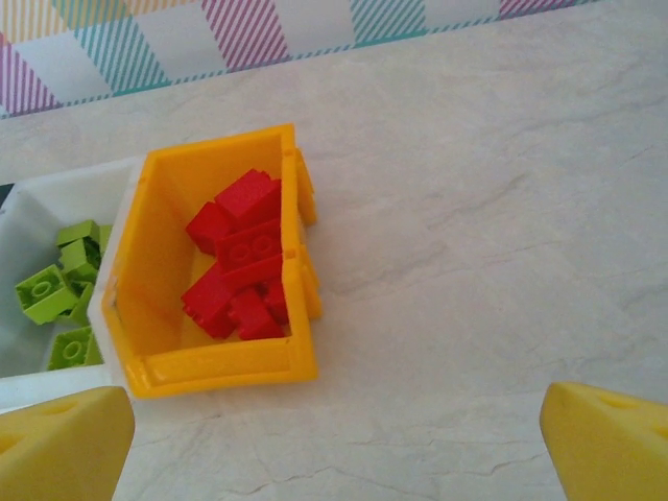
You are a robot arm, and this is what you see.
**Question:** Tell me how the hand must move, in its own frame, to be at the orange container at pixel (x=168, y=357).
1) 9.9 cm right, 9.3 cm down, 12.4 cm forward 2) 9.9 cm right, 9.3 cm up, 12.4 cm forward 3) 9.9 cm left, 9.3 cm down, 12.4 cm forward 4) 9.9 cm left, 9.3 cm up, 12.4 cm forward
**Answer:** 3) 9.9 cm left, 9.3 cm down, 12.4 cm forward

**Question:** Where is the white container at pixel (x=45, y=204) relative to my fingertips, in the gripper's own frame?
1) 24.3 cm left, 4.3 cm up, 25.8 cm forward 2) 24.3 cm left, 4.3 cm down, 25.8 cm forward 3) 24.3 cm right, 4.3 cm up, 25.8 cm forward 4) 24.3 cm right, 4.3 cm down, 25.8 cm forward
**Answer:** 2) 24.3 cm left, 4.3 cm down, 25.8 cm forward

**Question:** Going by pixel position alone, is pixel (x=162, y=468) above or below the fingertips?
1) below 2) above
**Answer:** 1) below

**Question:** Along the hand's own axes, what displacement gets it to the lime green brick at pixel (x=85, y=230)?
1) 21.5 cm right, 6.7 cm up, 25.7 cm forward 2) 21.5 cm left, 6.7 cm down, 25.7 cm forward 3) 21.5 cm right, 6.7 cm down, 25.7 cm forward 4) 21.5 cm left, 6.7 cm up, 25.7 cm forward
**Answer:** 2) 21.5 cm left, 6.7 cm down, 25.7 cm forward

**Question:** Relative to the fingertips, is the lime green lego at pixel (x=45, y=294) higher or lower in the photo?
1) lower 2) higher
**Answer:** 2) higher

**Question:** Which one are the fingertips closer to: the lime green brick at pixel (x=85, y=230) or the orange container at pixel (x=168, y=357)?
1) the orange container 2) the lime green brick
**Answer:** 1) the orange container

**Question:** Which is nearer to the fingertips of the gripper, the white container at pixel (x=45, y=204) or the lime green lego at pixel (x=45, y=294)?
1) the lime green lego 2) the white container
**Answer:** 1) the lime green lego

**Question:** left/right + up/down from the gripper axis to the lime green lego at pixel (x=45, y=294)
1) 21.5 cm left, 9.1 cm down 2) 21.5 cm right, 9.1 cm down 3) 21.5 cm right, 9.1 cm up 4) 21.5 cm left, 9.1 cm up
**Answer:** 1) 21.5 cm left, 9.1 cm down

